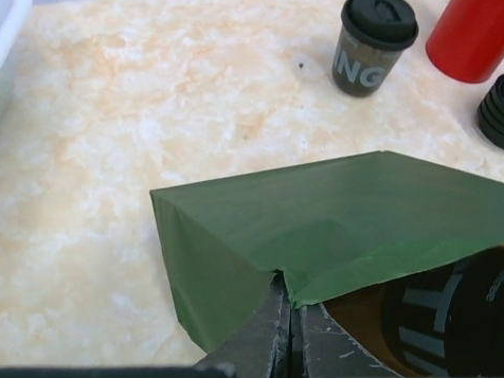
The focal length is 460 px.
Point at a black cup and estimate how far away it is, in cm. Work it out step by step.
Location: (379, 27)
Edges: (342, 21), (395, 62)
Apparent size = √((395 − 342)² + (62 − 21)²) = 67 px
Physical size ≈ 7.4 cm
Depth = focal length × physical size ÷ apparent size = 460 × 7.4 ÷ 67 = 50.8 cm
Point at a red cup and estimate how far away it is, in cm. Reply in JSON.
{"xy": [495, 3], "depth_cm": 54.9}
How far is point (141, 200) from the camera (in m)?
0.44
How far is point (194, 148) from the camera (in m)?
0.48
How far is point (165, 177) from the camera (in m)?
0.46
